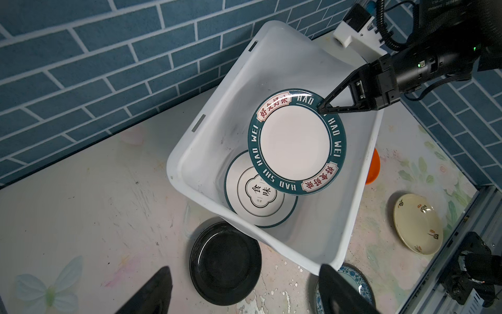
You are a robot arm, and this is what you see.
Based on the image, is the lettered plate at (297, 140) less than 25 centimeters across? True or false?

True

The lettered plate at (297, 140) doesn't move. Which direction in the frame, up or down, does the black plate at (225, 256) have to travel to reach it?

Up

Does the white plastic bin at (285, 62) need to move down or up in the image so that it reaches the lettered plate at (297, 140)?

Down

